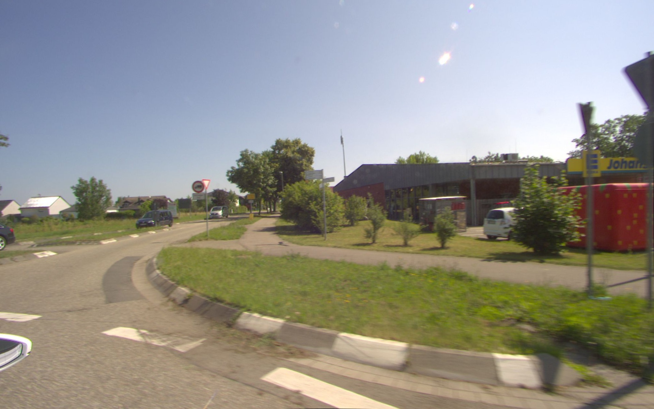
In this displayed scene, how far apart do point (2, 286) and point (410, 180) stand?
106 feet

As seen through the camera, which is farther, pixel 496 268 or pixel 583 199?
pixel 583 199

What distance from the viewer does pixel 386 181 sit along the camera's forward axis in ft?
134

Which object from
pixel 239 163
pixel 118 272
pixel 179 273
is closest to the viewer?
pixel 179 273

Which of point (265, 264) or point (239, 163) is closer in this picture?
point (265, 264)

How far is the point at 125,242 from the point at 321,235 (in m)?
9.76

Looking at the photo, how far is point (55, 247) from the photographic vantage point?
13885 mm

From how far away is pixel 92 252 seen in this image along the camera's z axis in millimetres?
12210

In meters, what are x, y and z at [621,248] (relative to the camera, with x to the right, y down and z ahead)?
(9.57, 1.18, 10.90)

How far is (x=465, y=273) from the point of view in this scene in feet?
22.3

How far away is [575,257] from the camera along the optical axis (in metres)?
9.47

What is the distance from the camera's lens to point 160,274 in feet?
24.1

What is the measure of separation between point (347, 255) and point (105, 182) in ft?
145

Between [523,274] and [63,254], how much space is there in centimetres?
1432

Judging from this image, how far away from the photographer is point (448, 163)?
28.0m

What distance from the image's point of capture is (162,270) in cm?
761

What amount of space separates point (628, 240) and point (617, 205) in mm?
1166

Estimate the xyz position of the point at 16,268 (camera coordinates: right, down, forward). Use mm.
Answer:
(-8202, 1459, 8816)

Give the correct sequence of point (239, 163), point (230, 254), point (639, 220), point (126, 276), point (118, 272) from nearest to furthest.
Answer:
point (126, 276)
point (118, 272)
point (230, 254)
point (639, 220)
point (239, 163)

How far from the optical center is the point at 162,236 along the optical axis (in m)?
19.1

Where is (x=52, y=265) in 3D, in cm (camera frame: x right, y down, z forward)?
(-771, 147, 938)

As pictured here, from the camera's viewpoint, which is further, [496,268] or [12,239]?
[12,239]

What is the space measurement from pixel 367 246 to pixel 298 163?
36989 millimetres
